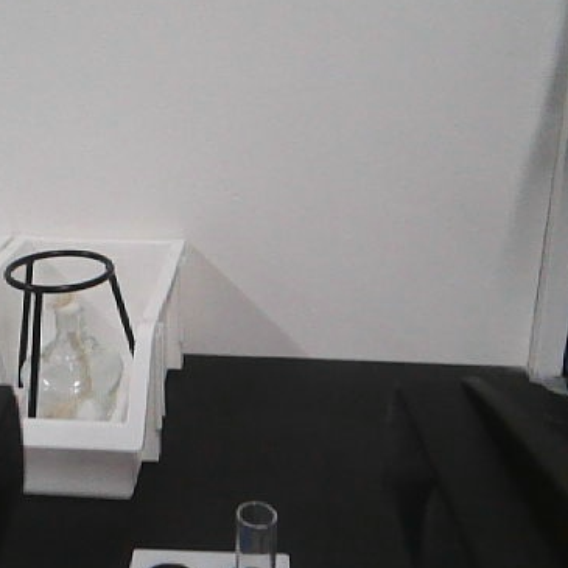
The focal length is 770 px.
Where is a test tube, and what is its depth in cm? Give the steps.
Pixel: (255, 517)
Edge pixels: (235, 564), (274, 564)
Size in pixels = 274 - 235 = 39 px
True size ≈ 1.4 cm
Distance from the camera = focal length * true size / size in pixels = 770 * 1.4 / 39 = 27.6 cm
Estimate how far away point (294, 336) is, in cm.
71.0
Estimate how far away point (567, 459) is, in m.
0.09
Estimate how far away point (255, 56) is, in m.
0.64
